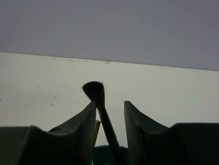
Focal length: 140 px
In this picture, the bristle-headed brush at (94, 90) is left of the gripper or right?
left
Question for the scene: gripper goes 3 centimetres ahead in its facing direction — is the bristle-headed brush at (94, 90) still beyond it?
no
